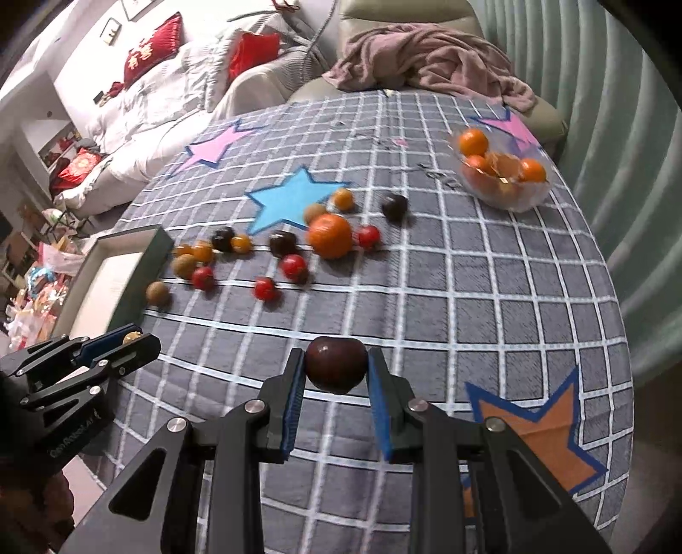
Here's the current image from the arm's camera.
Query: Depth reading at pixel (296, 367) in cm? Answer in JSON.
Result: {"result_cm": 10.1}
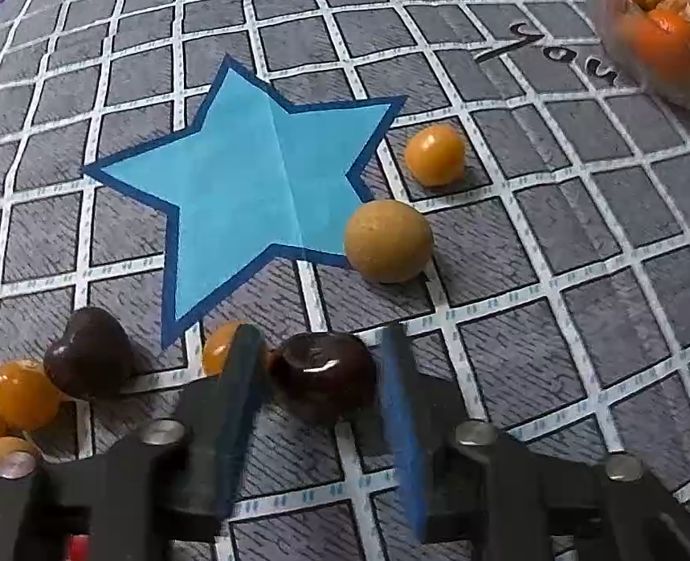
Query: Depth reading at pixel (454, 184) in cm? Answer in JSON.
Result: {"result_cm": 18.0}
